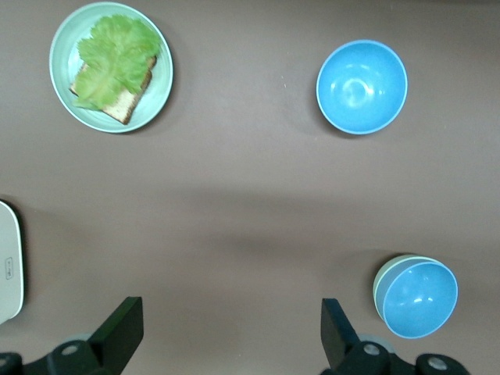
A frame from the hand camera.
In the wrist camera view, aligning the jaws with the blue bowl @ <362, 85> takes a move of 0.188 meters to the right and 0.204 meters up.
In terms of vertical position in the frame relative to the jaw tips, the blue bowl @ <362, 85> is further up.
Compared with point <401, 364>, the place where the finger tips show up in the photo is higher.
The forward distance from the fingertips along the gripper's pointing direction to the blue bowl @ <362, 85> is 0.346 meters.
